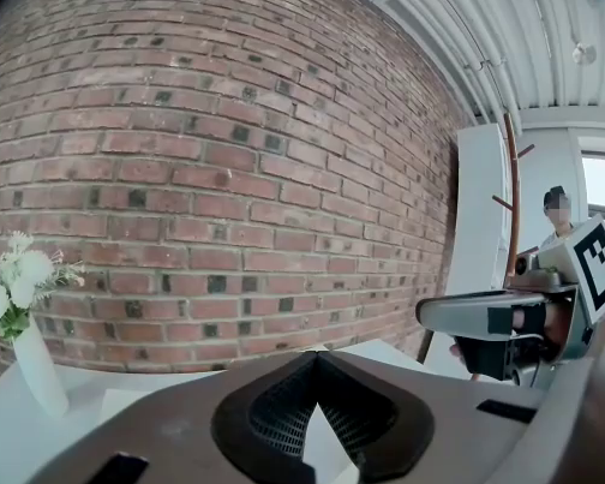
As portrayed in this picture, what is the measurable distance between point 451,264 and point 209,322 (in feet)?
3.80

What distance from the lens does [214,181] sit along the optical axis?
372 millimetres

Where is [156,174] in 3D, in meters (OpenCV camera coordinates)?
(-0.299, -0.145, 0.315)

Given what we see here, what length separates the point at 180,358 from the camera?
34.3cm

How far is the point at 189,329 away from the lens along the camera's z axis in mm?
356

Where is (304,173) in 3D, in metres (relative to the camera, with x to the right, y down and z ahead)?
(0.004, -0.180, 0.468)

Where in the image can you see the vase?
(40, 366)

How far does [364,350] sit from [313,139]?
68.6 cm

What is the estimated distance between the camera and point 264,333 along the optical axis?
443 mm

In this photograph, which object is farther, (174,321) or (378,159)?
(378,159)

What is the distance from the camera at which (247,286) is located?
420 millimetres

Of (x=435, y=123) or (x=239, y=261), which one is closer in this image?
(x=239, y=261)

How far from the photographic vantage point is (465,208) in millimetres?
794

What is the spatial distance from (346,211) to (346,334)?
0.42m

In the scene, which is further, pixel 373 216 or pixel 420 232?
pixel 420 232

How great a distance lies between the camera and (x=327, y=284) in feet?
1.73

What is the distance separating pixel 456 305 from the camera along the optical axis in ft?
0.35

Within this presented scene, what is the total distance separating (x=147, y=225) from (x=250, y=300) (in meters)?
0.29
